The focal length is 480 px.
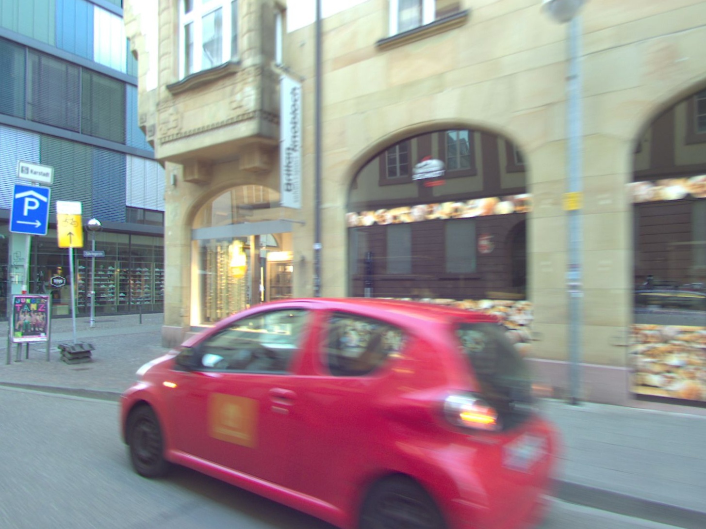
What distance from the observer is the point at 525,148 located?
21.4ft

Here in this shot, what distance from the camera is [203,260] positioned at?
35.7 feet

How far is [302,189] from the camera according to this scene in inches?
332

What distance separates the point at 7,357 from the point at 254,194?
5.76m

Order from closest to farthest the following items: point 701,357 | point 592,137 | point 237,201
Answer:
1. point 701,357
2. point 592,137
3. point 237,201

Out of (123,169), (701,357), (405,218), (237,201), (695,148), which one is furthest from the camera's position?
(123,169)

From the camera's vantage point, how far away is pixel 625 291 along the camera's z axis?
18.9 ft

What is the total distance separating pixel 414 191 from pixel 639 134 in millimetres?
5932

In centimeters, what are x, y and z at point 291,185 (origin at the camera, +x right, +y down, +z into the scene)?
(-108, -133, 836)

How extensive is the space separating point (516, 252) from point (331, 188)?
630cm

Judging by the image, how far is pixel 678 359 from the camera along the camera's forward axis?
5.62 meters

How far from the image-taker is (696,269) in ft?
26.7

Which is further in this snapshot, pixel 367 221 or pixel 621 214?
pixel 367 221

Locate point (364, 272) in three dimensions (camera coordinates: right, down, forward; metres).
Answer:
(0.19, 0.13, 8.59)

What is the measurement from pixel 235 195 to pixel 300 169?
324cm

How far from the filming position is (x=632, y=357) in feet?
18.5

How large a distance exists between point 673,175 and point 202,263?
8783mm

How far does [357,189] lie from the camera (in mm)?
8515

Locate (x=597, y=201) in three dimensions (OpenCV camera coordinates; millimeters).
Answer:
(2884, -721, 5933)

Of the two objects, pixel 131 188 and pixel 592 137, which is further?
pixel 131 188

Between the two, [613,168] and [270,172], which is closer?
[613,168]

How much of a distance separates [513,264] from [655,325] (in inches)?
270

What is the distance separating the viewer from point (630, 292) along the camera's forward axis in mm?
5734
